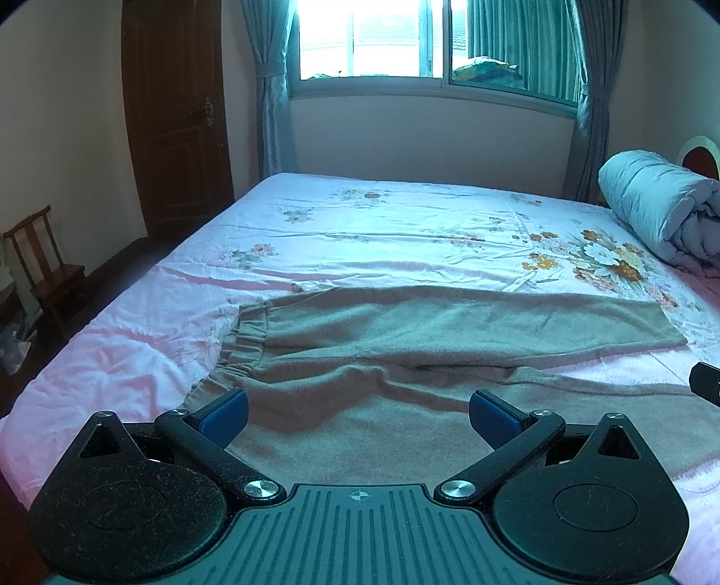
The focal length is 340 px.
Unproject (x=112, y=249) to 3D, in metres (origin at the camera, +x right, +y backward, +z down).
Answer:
(-1.687, -1.822, -0.419)

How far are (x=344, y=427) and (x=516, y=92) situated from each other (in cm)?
184.3

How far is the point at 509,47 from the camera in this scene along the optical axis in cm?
200.4

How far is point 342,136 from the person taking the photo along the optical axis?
1.600m

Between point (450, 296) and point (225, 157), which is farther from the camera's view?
point (225, 157)

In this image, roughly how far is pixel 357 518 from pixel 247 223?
3.124 ft

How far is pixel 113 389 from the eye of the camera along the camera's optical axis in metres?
0.398

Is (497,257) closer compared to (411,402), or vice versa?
(411,402)

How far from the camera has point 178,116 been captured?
1.598 m

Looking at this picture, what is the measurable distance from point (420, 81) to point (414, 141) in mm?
345

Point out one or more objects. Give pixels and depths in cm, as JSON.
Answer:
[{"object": "bed", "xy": [360, 225], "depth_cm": 87.8}, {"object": "pants", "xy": [405, 342], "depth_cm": 47.6}]

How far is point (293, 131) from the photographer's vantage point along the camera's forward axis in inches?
63.48

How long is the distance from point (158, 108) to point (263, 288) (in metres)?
1.899

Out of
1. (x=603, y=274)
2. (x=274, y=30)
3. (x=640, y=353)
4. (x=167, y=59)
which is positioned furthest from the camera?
(x=167, y=59)

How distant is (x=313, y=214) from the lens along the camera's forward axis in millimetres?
965

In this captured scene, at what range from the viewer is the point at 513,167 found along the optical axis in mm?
1541

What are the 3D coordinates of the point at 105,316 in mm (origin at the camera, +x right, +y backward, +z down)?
(-502, -530, 11)

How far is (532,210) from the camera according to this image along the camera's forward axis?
1021mm
